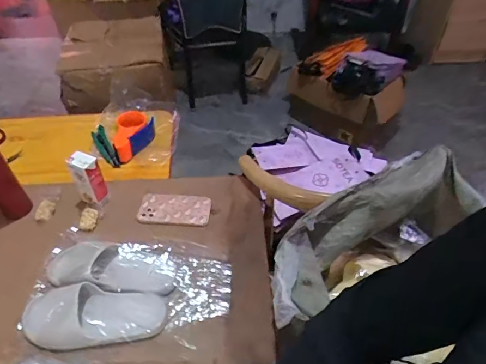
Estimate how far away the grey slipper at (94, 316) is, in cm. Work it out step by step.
Edge pixels: (21, 324), (166, 304)
Actual size across the line of sight: about 26.5 cm
Size in pixels = sqrt((166 - 21)^2 + (324 - 304)^2) = 146 px
Focal length: about 380 px
Distance from the camera = focal length * actual size / size in pixels = 380 * 26.5 / 146 = 69.0 cm
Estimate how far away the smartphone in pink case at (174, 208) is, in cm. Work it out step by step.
Edge pixels: (139, 207), (210, 212)
Actual size across the line of sight: about 16.6 cm
Size in pixels = sqrt((210 - 139)^2 + (212 - 207)^2) = 71 px
Distance from the camera = focal length * actual size / size in pixels = 380 * 16.6 / 71 = 88.8 cm
